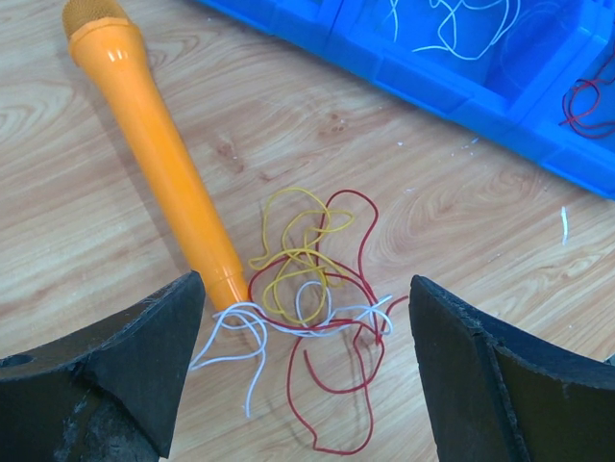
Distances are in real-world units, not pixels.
**Between the spot at pixel <240, 56> and the spot at pixel <144, 389>, how far is it?**
29.6 cm

**Give me the depth of the spot at pixel <347, 70>.**
34.9 cm

**From where this photo was taken, how far away is the spot at pixel <563, 125>?**
37.6 cm

**Estimate the distance that separates the spot at pixel <339, 69> and the spot at pixel <175, 180>.**
17.1 cm

**does the spot at pixel <339, 69> exceed 69 cm in distance from the camera
Answer yes or no.**
no

